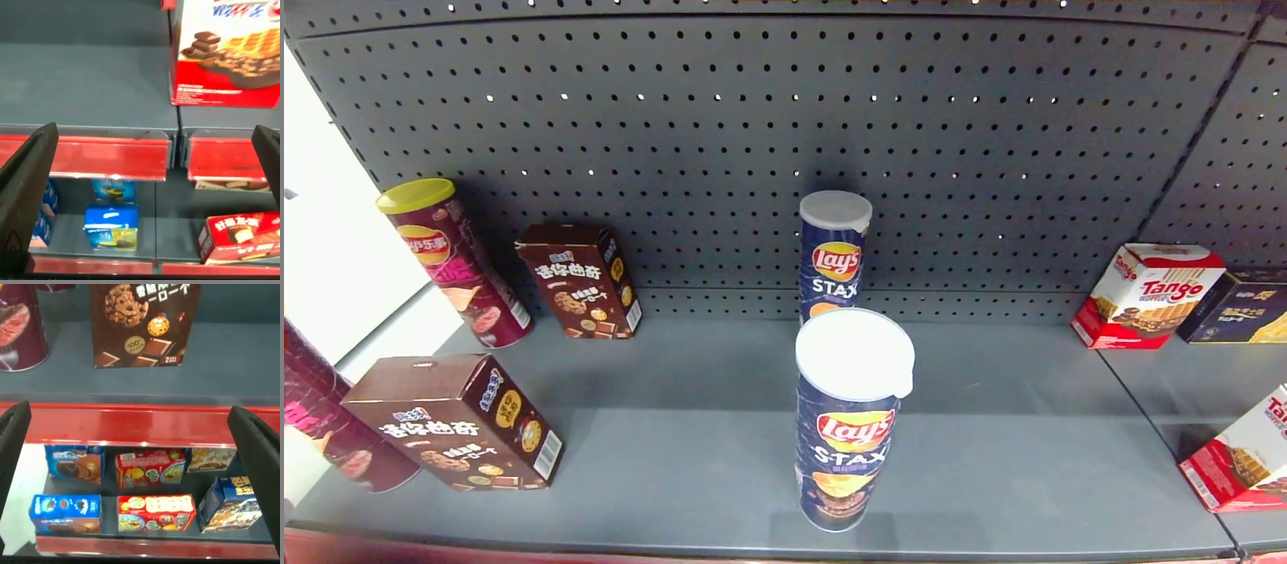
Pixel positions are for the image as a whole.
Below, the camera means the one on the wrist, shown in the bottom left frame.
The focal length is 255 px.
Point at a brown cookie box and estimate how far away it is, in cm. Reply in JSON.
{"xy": [141, 323], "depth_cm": 21.8}
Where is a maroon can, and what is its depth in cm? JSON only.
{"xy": [8, 323], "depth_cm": 21.3}
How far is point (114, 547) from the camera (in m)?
0.53
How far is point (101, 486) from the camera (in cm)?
60.5
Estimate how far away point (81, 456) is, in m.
0.57
